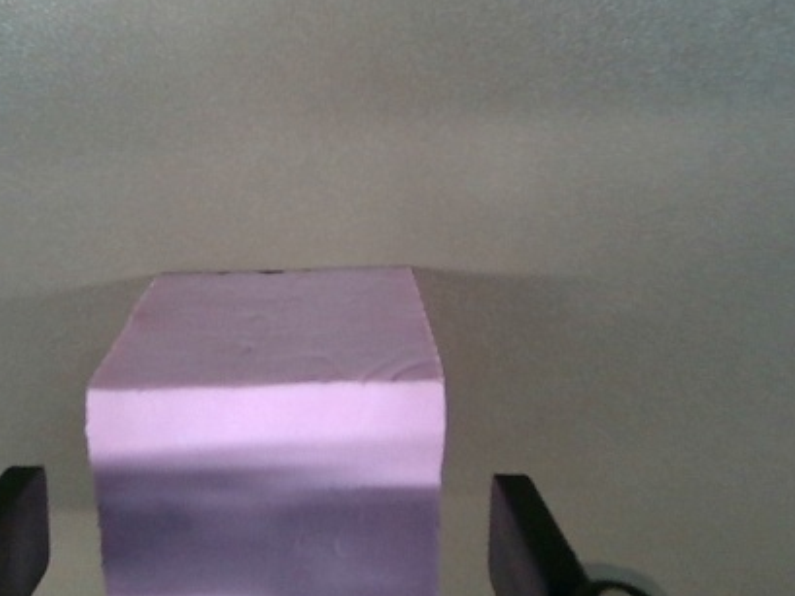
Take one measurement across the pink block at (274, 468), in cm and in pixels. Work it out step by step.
Real size ≈ 5.9 cm
Edges: (93, 474), (441, 463)
Apparent size = sqrt((441 - 93)^2 + (474 - 463)^2) = 348 px
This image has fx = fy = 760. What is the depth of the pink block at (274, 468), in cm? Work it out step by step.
Depth = focal length * real size / apparent size = 760 * 5.9 / 348 = 12.9 cm
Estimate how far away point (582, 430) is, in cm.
19.4
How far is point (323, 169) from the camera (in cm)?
17.6
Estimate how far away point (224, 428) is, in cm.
12.5
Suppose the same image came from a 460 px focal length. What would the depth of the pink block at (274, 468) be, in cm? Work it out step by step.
Depth = focal length * real size / apparent size = 460 * 5.9 / 348 = 7.8 cm
